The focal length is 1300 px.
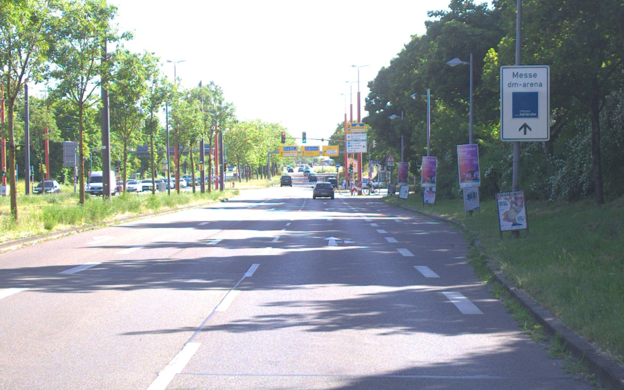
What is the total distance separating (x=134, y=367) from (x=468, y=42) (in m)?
39.6

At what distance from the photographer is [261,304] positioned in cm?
1596

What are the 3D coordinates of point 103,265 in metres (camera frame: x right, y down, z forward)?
(-3.66, 1.22, 22.75)

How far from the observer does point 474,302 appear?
54.1 feet

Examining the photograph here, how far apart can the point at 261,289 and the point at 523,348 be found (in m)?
6.70

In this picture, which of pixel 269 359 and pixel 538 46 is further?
pixel 538 46

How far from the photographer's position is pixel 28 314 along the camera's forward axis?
14.4m

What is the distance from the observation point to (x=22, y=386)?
950 centimetres

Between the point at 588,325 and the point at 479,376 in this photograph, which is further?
the point at 588,325

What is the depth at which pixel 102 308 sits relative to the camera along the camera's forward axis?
598 inches

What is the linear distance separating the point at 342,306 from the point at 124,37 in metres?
29.6

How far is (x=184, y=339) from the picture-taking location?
12.4 m

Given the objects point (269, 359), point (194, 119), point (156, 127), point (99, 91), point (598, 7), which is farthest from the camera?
point (194, 119)

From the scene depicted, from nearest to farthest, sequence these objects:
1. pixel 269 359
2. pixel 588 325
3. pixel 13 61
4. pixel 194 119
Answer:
pixel 269 359, pixel 588 325, pixel 13 61, pixel 194 119

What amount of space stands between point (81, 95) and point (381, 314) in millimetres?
32796

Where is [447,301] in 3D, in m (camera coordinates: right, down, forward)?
(1.73, 1.35, 16.54)

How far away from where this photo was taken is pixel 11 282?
18.7 m

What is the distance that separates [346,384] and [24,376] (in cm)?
246

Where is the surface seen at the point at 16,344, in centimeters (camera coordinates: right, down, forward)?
(-273, 137, 1195)

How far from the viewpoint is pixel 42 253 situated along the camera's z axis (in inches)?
1023

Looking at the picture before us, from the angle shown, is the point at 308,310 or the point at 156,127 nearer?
the point at 308,310

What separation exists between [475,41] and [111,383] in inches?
1674

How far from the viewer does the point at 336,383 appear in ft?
32.0
